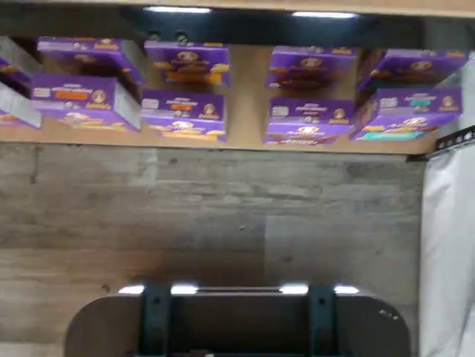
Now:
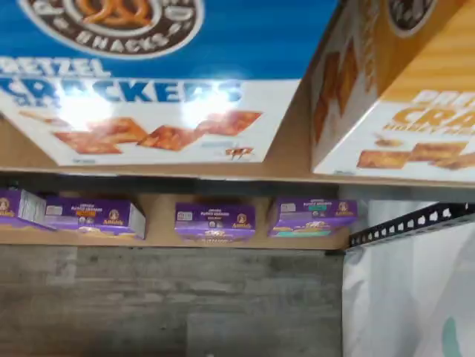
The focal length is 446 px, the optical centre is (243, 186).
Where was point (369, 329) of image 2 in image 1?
[451, 233]
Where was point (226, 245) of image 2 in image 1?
[307, 148]
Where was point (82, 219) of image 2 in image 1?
[178, 112]
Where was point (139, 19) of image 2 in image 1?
out of view
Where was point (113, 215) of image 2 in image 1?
[208, 109]
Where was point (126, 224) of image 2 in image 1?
[221, 118]
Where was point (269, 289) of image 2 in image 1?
[347, 194]
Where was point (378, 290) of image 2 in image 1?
[464, 195]
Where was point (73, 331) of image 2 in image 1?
[157, 229]
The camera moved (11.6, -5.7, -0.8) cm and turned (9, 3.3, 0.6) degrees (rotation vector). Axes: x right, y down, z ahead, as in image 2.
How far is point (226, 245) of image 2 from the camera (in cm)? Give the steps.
Match in image 1: (307, 148)
Lens distortion: small
Without the rotation = (307, 148) rotated by (-9, -3.3, -0.6) degrees = (281, 218)
Shift in x = 281 - 226 = 55 px
Pixels from centre = 281 - 243 = 38 px
Depth = (focal length * move right - pixels from centre * move ahead) / shift = (446 * 11.6 - 38 * (-0.8)) / 55 = (5173.6 - (-30.4)) / 55 = 5204 / 55 = 94.6 cm
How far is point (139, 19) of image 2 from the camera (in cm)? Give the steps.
Match in image 1: out of view, so can't triangulate
Depth by eye ≈ 14.8 cm
